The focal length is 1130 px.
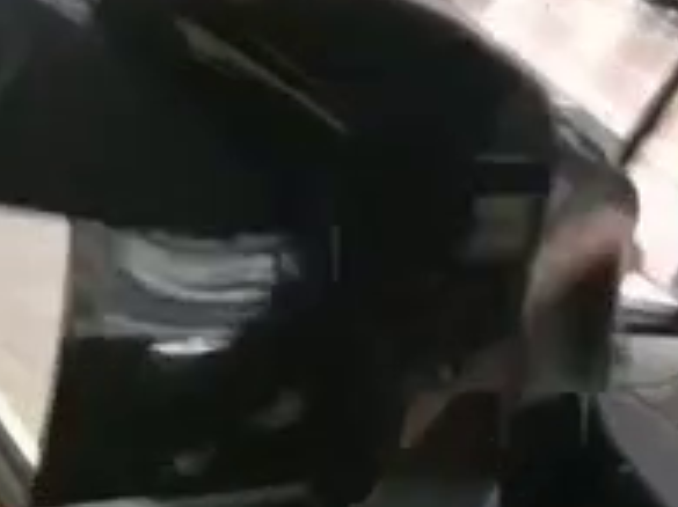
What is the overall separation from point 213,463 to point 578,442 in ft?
0.176

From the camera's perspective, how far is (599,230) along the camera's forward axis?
0.110m

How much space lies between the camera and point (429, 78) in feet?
0.395

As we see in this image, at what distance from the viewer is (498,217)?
11.6 centimetres

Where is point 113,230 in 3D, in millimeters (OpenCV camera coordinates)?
(-28, -3, 148)

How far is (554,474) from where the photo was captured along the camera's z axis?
10.4cm

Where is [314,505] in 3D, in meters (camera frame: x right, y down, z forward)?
(-0.003, 0.030, 0.137)

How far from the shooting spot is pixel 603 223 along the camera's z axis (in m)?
0.110

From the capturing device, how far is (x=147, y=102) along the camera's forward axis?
5.60 inches

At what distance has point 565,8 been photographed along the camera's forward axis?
4.020m

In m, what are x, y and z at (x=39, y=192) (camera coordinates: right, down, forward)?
(-0.037, -0.008, 0.144)

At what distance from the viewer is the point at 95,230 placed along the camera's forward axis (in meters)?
0.149

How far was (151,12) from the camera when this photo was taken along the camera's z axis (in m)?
0.139
